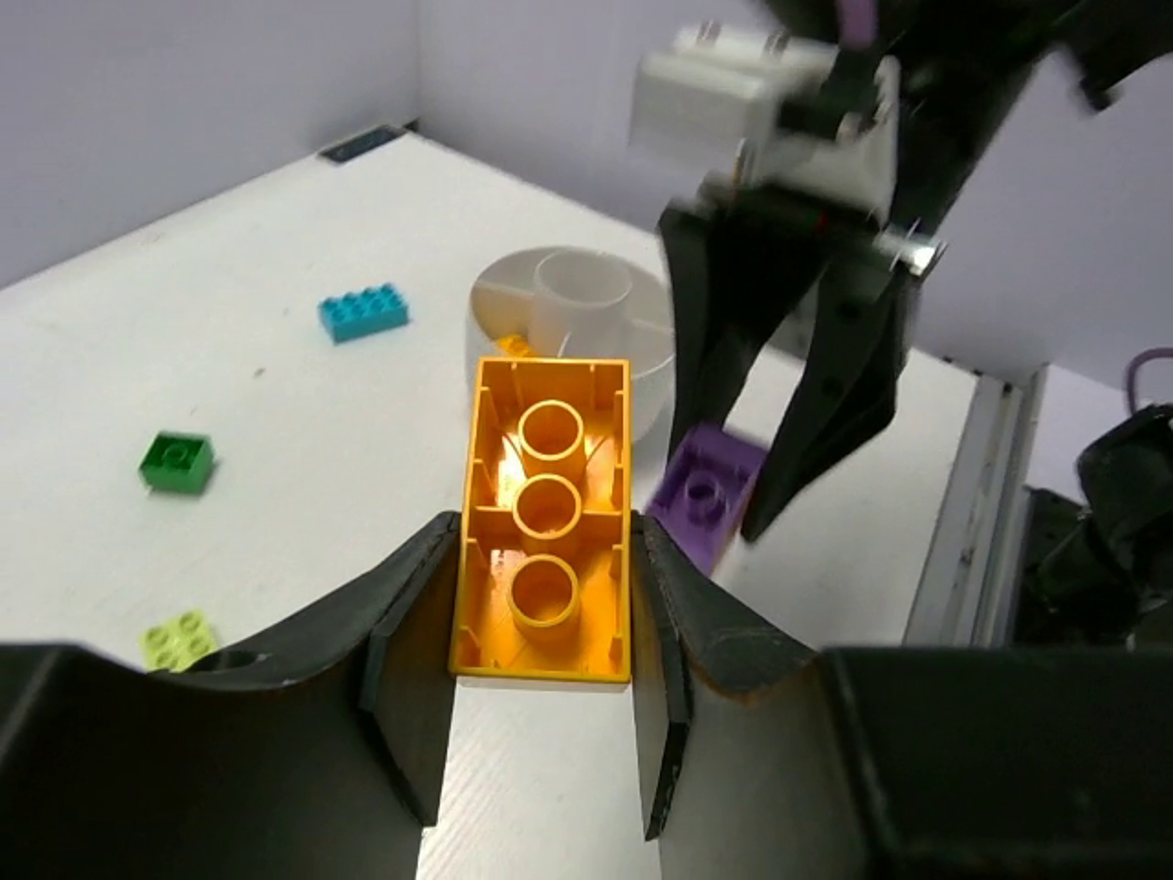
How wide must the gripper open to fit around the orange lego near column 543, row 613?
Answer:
Best guess: 3.2 cm.
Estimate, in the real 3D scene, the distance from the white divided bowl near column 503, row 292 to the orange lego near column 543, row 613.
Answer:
I get 38.2 cm.
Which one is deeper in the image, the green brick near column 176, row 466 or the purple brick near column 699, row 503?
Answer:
It would be the green brick.
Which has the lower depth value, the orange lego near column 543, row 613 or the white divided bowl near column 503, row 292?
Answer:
The orange lego is closer.
